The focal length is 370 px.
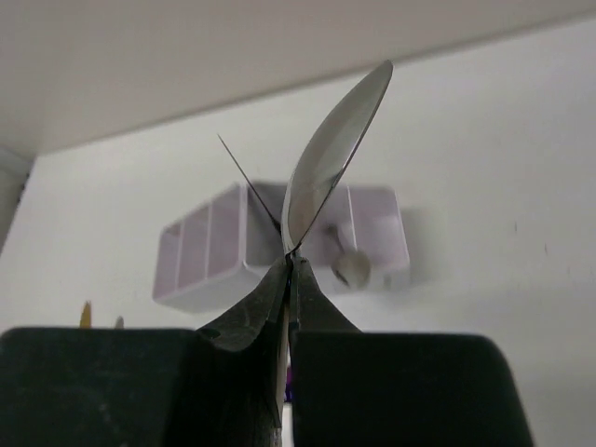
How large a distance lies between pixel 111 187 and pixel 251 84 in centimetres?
31.0

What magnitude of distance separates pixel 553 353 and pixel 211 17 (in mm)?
550

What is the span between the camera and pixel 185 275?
40.0 cm

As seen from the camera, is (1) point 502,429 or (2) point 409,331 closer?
(1) point 502,429

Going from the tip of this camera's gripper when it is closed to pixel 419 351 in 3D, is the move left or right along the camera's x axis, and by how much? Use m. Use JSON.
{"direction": "right", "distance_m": 0.016}

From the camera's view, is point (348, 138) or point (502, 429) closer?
point (502, 429)

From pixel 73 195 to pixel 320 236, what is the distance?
1.732 feet

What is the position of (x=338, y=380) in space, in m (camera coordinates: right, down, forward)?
(0.003, 0.014, 0.031)

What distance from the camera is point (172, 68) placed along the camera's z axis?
1.784 ft

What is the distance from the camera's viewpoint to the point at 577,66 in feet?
1.592

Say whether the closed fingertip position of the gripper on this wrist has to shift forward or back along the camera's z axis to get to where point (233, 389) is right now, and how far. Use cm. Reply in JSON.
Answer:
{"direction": "back", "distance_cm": 9.8}

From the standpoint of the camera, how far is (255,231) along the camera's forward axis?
1.171ft

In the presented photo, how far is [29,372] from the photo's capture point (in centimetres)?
3.2

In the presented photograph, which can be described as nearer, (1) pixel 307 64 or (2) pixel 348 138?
(2) pixel 348 138

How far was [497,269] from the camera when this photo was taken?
0.400 m

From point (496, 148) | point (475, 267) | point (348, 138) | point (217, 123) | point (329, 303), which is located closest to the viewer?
point (329, 303)

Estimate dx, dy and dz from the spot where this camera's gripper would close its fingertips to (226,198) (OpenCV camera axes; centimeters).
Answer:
(-8.0, -4.3, 24.5)

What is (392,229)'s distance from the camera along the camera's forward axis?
1.259ft

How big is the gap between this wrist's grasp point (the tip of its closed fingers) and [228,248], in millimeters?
228

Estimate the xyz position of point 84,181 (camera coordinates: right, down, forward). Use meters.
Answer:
(-0.413, -0.074, 0.674)

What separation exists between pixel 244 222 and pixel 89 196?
44.2 cm

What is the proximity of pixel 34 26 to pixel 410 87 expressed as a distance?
521 millimetres

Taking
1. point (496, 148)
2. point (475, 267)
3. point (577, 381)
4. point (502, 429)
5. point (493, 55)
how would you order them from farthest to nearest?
point (493, 55) > point (496, 148) > point (475, 267) > point (577, 381) > point (502, 429)

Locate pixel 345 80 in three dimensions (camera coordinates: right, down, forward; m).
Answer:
(0.063, -0.223, 0.579)

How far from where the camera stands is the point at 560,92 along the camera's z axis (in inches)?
18.72

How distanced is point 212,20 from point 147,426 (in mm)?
539

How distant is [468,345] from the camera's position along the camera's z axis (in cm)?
3.3
